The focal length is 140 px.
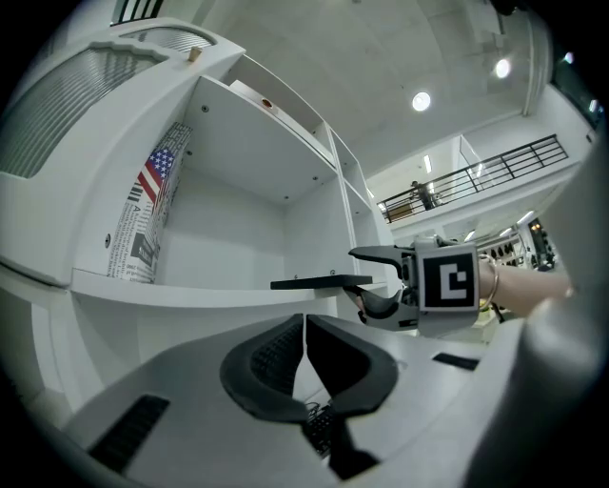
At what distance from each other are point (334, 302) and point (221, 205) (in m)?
0.635

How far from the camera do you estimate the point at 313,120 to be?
1.584ft

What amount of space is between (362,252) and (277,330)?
0.181 meters

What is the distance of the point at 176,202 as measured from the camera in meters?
0.270

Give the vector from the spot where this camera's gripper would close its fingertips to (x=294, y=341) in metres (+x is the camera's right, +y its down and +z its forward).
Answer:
(-0.016, 0.016, -0.019)

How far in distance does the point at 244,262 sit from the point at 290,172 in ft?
0.922

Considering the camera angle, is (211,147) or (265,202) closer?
(211,147)

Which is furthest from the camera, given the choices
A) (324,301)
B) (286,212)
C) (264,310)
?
(324,301)

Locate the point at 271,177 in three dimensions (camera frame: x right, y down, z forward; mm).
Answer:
(-96, -191, 385)

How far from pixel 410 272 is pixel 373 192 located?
20.038ft

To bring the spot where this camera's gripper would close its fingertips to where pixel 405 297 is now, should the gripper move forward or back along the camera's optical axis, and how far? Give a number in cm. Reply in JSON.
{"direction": "forward", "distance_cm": 4.4}

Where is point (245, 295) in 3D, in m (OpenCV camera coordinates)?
(-0.055, 0.048, 0.124)

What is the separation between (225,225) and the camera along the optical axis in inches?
14.05

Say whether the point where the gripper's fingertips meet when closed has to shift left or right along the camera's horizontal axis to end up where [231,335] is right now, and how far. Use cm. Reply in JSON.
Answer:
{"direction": "left", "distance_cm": 5.1}

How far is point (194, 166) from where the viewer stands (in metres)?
0.296

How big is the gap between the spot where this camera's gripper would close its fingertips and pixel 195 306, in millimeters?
95

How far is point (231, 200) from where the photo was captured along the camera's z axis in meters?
0.384

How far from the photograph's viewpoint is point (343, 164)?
700mm

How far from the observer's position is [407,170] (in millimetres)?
4215

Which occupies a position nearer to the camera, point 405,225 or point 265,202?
point 265,202

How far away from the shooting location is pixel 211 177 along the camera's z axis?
34.6 cm

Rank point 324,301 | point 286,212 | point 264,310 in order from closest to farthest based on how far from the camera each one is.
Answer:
1. point 264,310
2. point 286,212
3. point 324,301

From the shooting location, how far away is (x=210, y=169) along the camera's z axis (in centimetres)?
31.9

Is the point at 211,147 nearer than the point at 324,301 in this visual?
Yes

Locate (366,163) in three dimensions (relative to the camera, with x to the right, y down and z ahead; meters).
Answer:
(2.170, -2.843, 4.441)

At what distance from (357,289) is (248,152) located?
0.367 meters

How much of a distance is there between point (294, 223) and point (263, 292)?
363mm
